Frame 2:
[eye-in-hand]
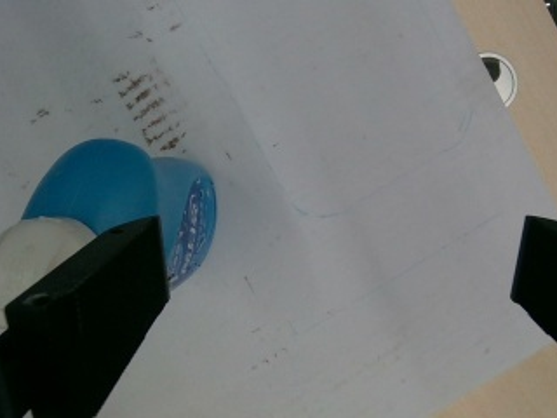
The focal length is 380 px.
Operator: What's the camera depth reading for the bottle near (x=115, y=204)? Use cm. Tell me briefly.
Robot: Roughly 15.2 centimetres.
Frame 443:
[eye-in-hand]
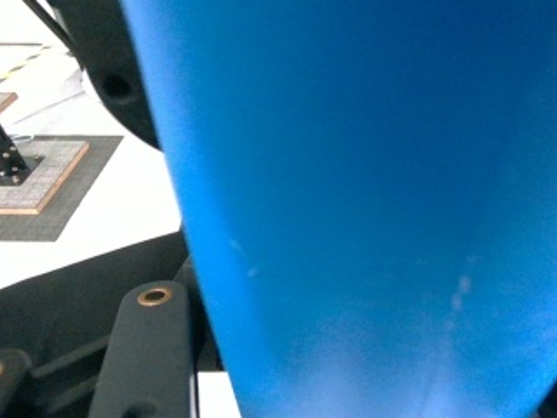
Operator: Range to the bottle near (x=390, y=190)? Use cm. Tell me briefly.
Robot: 4.0 centimetres from the camera.
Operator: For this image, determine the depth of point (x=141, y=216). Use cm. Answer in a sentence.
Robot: The camera is 125.9 centimetres from point (x=141, y=216).
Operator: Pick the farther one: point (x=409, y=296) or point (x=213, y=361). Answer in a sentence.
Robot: Point (x=213, y=361) is more distant.
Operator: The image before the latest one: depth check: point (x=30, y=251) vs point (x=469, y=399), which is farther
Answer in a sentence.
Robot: I think point (x=469, y=399).
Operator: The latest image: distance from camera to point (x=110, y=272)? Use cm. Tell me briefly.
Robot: Close to 37.1 centimetres.
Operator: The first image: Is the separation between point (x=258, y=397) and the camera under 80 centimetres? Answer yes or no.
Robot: Yes
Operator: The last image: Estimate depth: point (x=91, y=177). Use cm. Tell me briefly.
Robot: 144.1 centimetres.
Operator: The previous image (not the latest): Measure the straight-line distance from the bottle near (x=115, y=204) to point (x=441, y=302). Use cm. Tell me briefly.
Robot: About 27.7 centimetres.
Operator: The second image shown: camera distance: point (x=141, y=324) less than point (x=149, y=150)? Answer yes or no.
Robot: Yes
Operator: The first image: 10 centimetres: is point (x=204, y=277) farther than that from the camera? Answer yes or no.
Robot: Yes
